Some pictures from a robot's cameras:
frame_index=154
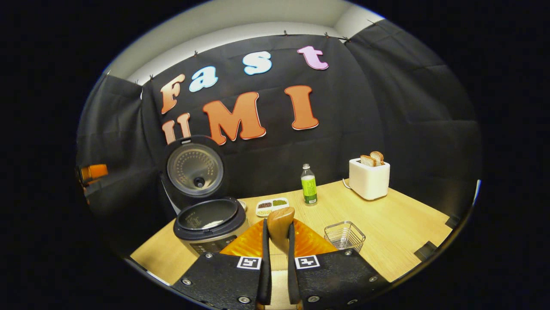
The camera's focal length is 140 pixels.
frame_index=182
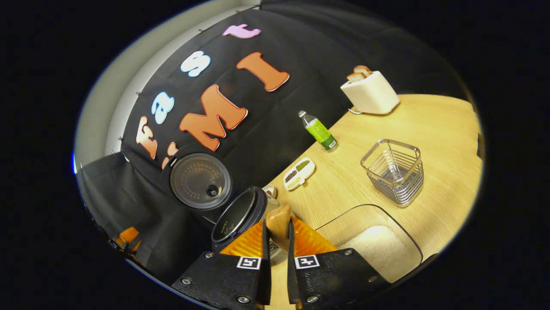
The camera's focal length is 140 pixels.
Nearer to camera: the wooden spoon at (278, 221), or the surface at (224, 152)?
The wooden spoon at (278, 221)
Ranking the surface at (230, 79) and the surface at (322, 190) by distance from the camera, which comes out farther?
The surface at (230, 79)
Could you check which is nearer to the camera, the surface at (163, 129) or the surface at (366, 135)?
The surface at (366, 135)
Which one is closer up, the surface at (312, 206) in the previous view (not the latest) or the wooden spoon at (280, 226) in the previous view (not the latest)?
The wooden spoon at (280, 226) in the previous view (not the latest)
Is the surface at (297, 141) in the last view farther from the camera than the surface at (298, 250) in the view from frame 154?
Yes
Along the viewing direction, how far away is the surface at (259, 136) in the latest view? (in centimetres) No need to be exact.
About 75 centimeters
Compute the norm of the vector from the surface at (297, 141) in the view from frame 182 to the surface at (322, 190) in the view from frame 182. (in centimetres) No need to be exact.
About 42 centimeters
